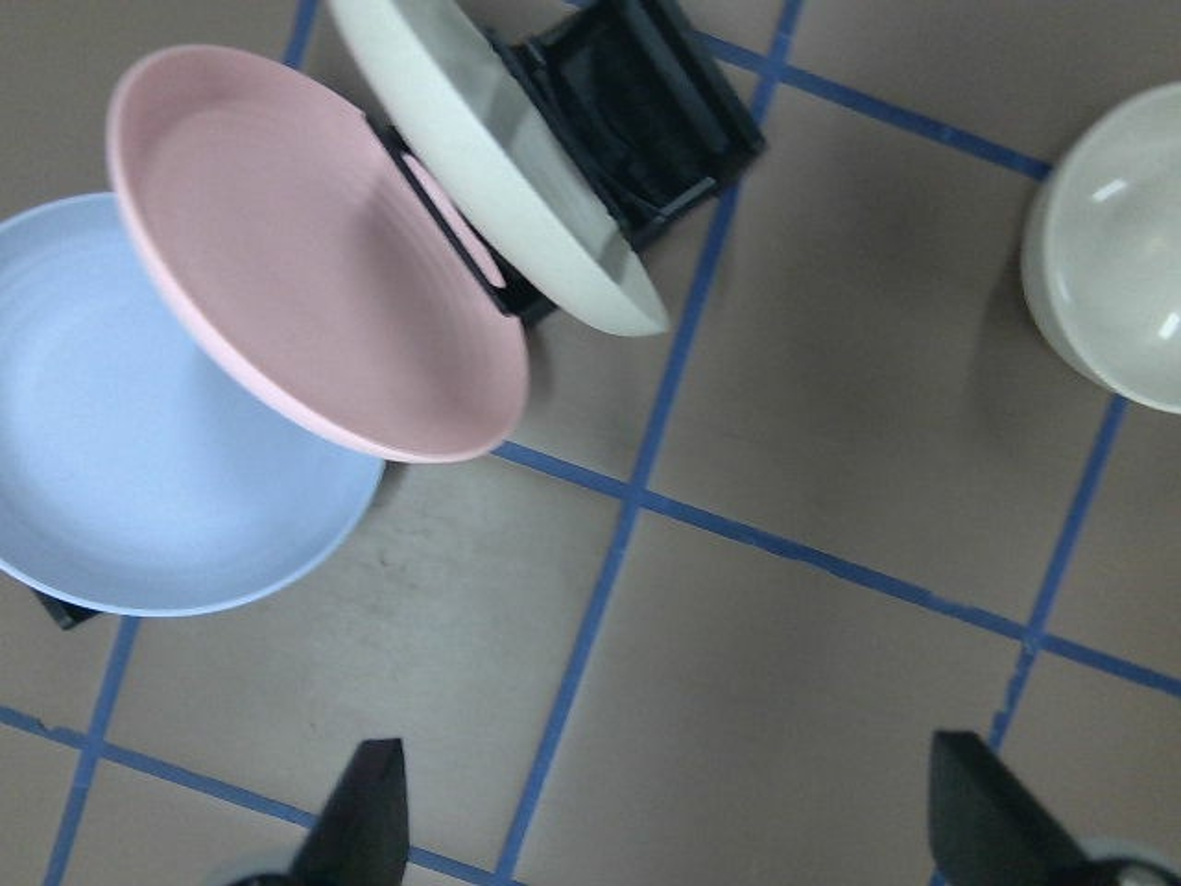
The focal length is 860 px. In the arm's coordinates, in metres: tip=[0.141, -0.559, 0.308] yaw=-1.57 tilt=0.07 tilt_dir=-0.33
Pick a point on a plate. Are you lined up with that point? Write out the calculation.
Plate: at (285, 239)
Spot straight below the gripper: (609, 525)
Gap right in the image ≈ -0.141 m
Gap up in the image ≈ 0.142 m
Image right, in the arm's axes = (cos(yaw), sin(yaw)) = (cos(-1.57), sin(-1.57)) = (0.001, -1.000)
Image up, in the arm's axes = (-sin(yaw), cos(yaw)) = (1.000, 0.001)
Move = gap right · image right + gap up · image up = -0.141 · (0.001, -1.000) + 0.142 · (1.000, 0.001) = (0.142, 0.141) m
New position = tip + move = (0.141, -0.559) + (0.142, 0.141) = (0.283, -0.418) m
Distance to move = √(0.142² + 0.141²) = 0.200 m
Lined up (within 0.02 m)? 0.200 ≥ 0.02, so no
